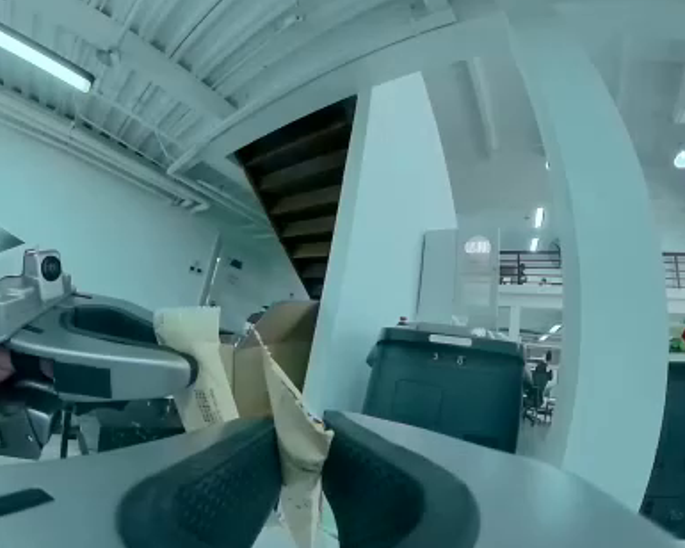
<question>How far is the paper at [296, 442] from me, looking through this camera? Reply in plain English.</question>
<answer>0.3 feet or so.</answer>
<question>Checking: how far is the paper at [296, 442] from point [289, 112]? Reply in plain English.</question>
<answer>Straight line: 6.4 feet.</answer>
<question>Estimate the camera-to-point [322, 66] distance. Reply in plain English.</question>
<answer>Approximately 4.2 feet.</answer>
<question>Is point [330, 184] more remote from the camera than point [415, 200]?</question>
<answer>Yes</answer>
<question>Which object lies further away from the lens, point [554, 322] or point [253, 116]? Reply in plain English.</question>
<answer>That would be point [554, 322].</answer>
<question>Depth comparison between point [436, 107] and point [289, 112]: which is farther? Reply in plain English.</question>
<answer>point [436, 107]</answer>
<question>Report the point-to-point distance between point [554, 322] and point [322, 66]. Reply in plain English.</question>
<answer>Roughly 17.8 feet.</answer>
